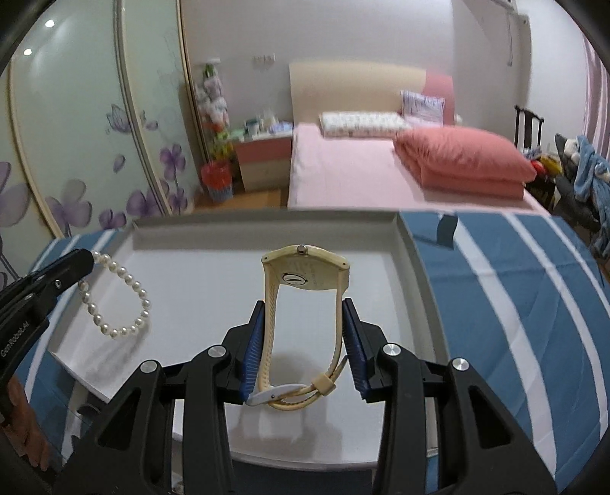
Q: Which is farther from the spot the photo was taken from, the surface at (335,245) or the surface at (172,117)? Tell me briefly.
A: The surface at (172,117).
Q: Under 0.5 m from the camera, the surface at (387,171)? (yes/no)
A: No
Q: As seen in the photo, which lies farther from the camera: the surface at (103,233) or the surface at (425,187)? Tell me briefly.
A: I'd go with the surface at (425,187).
